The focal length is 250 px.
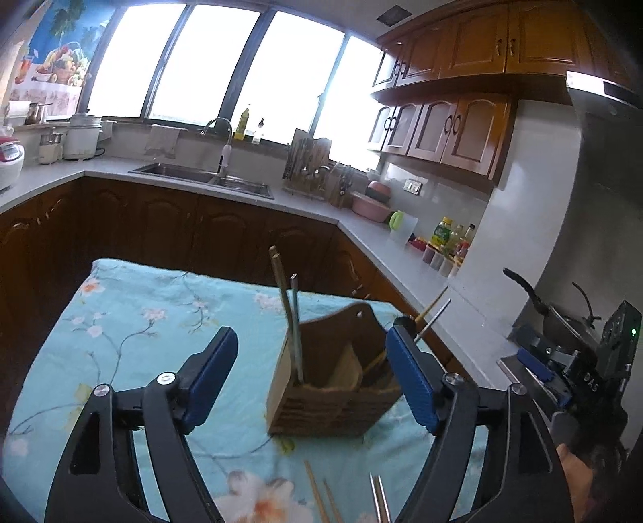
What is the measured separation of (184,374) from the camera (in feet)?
0.25

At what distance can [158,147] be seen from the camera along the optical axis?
1.32 metres

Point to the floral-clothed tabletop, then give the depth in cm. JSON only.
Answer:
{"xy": [133, 322], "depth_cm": 33.1}

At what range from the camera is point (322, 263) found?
137.7 centimetres

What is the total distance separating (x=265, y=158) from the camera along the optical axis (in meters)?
1.58

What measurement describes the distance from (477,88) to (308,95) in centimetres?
126.6

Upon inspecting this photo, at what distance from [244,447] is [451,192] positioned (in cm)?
147.9

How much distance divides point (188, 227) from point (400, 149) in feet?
4.10

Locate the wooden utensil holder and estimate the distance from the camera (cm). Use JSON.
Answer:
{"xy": [334, 378], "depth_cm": 27.6}

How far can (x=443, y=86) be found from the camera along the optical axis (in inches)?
33.89

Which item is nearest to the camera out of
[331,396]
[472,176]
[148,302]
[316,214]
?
[331,396]

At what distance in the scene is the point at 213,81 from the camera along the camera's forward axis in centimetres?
136.4

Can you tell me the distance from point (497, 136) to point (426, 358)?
1.03 meters

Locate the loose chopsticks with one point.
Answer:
(318, 499)

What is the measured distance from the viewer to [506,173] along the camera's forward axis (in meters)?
0.68

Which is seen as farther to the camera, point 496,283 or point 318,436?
point 496,283

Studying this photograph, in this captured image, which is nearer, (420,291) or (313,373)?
(313,373)

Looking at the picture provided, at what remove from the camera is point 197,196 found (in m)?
1.07

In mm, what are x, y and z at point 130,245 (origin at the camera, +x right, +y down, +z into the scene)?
(-956, -101, 1069)

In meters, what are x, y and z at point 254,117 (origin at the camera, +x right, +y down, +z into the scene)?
(-0.388, -1.027, 1.490)
